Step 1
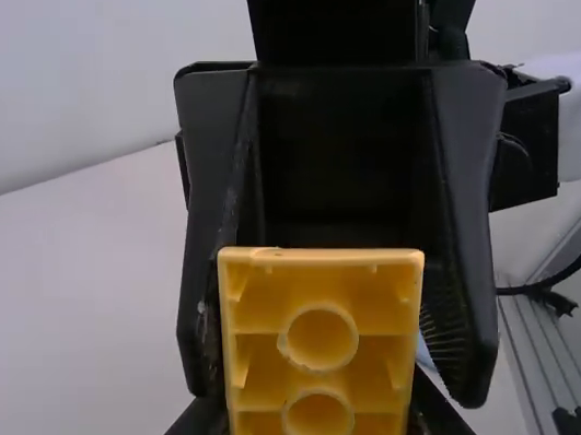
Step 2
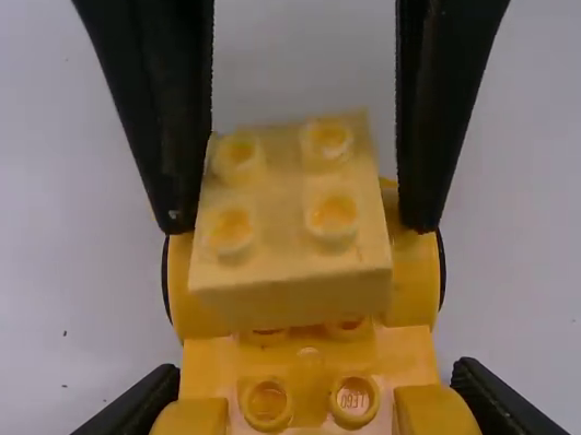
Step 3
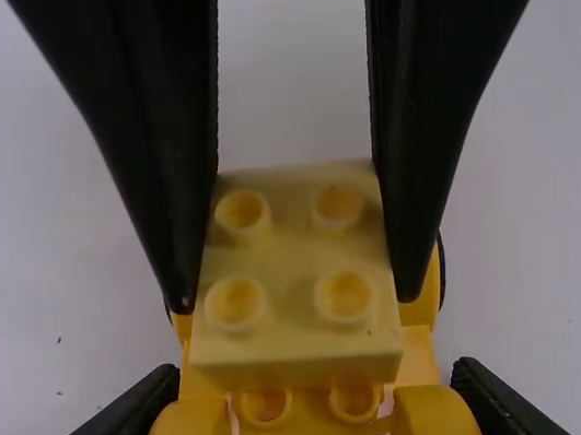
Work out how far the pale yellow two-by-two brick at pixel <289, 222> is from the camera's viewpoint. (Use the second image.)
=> 7 centimetres.
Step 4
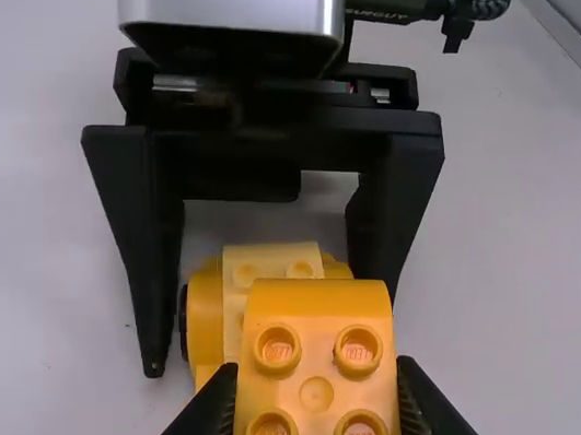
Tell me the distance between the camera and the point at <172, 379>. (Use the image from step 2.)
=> 9 centimetres.
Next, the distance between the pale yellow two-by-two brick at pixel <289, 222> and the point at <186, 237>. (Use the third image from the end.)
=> 3 centimetres.
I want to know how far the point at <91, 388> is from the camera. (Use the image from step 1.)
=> 33 centimetres.
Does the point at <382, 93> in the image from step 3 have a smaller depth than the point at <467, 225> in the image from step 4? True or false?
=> True.
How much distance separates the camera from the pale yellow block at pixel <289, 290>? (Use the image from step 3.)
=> 7 centimetres.
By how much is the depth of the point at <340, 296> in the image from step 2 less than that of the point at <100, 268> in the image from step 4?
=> 11 centimetres.
